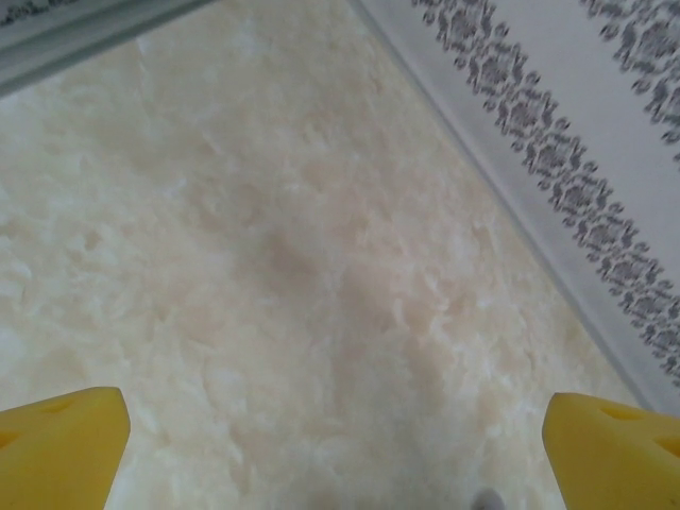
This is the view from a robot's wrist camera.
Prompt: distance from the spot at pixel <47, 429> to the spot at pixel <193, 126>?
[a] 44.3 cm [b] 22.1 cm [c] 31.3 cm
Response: [c] 31.3 cm

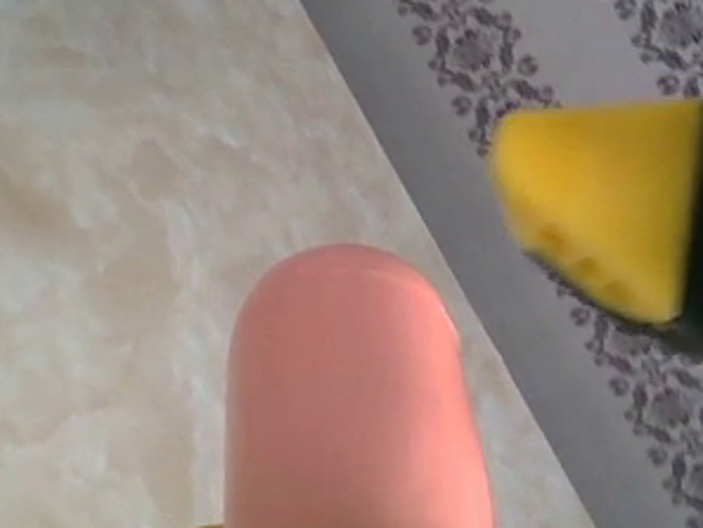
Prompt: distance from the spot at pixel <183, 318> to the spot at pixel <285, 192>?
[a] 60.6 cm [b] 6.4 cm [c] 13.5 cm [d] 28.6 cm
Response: [c] 13.5 cm

